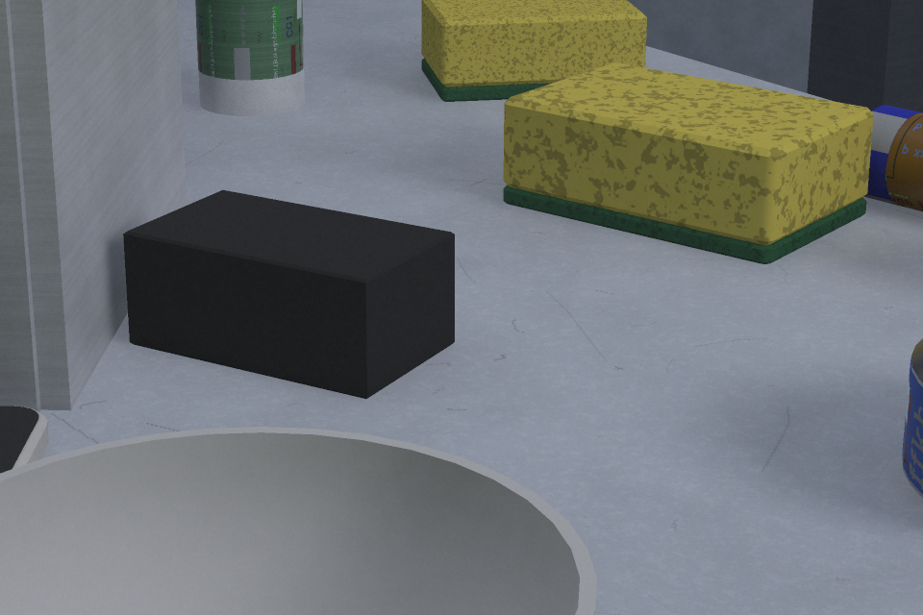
Query: Work out how far the box @ (291, 291) is from the camera's viewpoint.
a. 36.8 cm b. 53.1 cm
Result: b
Query: the depth at the point at (651, 32)?
a. 261.4 cm b. 385.0 cm
Result: b
Query: camera distance: the point at (563, 166) less than the point at (106, 268)?
a. No b. Yes
Result: a
Query: Checking: how far is the sponge @ (688, 159) from my camera right now?
a. 36.1 cm b. 63.9 cm c. 113.2 cm
Result: b
Query: Find how much deeper the point at (464, 45) is than the point at (592, 364) in this image.
a. 26.1 cm b. 51.5 cm c. 13.3 cm
Result: a
Query: Depth-wise, how much farther is the point at (638, 191) than the point at (94, 595)?
a. 25.9 cm b. 14.8 cm
Result: a
Query: Any idea how far the box @ (291, 291) is from the sponge @ (688, 159)?
a. 16.7 cm b. 11.9 cm
Result: a
Query: Can you measure the point at (592, 364) to the point at (106, 268)?
a. 14.0 cm b. 6.5 cm
Result: a
